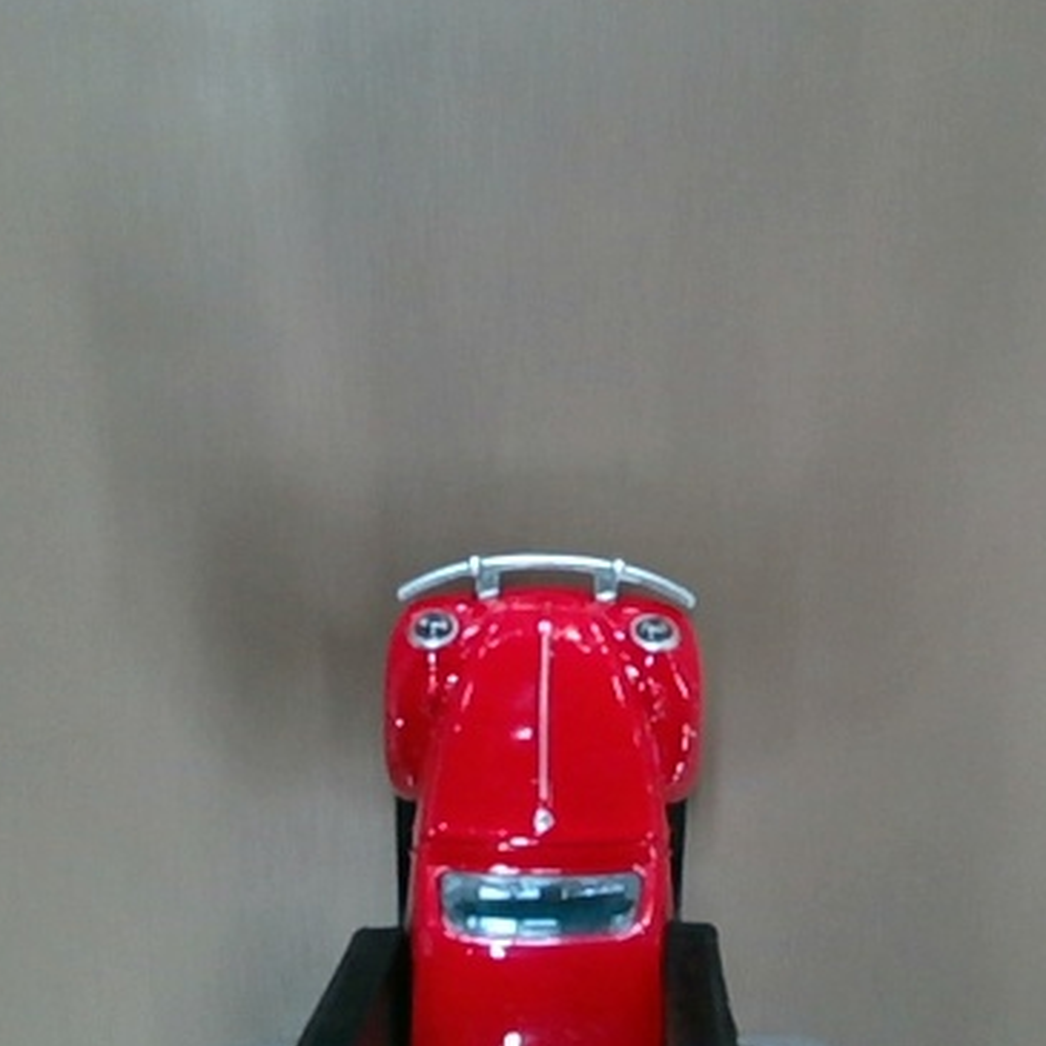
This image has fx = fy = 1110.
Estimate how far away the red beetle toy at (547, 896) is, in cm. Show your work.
Physical span ≈ 3.5 cm
Endpoints: (402, 896), (674, 896)
Apparent span = 674 - 402 = 272 px
Depth = focal length × physical span / apparent span = 1110 × 3.5 / 272 = 14.3 cm
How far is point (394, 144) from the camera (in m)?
0.16
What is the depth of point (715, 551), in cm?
17.1
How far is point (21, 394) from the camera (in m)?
0.16
